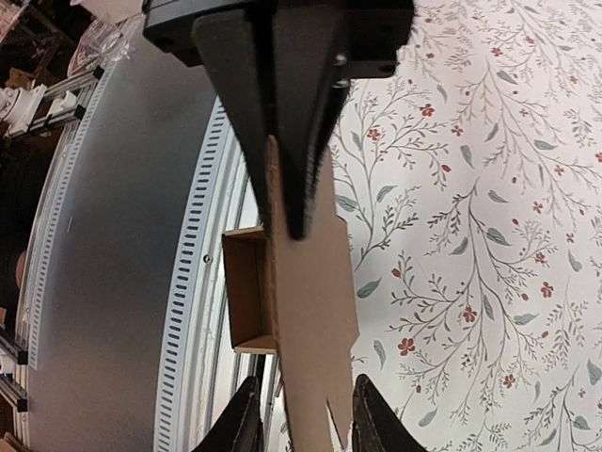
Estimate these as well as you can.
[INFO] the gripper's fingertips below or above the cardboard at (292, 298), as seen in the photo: below
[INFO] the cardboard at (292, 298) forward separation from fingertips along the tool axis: 2 cm
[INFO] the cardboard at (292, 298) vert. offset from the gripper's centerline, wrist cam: up 2 cm
